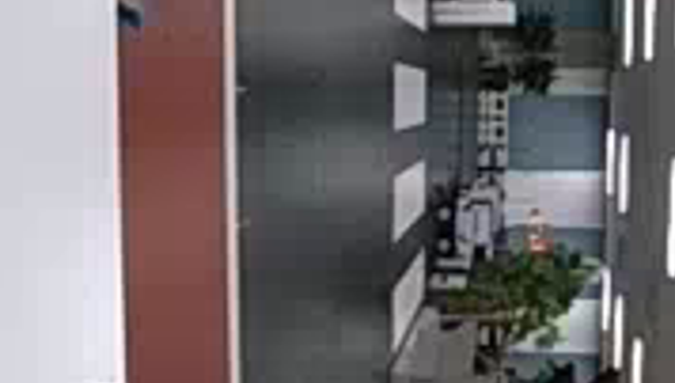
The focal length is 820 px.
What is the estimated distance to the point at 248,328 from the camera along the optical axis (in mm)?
3467

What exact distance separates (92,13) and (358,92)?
4843mm

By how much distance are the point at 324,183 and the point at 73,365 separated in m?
4.09

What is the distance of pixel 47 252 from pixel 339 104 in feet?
14.53

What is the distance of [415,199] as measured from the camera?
26.065 ft

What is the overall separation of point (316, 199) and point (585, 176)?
6520 mm

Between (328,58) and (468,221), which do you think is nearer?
(328,58)

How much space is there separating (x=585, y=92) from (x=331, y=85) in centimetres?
619.3

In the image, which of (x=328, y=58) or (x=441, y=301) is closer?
(x=328, y=58)

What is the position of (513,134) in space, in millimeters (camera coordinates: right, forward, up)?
(2213, 10075, 713)

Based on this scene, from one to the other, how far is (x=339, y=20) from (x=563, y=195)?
20.060 ft

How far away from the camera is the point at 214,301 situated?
3113 mm

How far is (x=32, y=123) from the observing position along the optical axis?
504mm

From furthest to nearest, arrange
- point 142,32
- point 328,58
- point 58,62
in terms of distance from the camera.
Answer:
point 328,58
point 142,32
point 58,62

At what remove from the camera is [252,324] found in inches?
139.19

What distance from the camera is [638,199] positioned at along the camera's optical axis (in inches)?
356.25

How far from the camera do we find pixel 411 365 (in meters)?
7.35

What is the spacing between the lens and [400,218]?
7.14 meters

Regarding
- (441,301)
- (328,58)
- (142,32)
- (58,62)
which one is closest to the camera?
(58,62)

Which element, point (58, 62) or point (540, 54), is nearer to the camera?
point (58, 62)

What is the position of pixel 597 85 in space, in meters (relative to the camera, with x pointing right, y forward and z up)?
(3.265, 9.963, 1.338)

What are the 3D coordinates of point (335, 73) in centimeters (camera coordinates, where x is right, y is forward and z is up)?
(0.4, 475.7, 67.6)

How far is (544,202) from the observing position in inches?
399.71
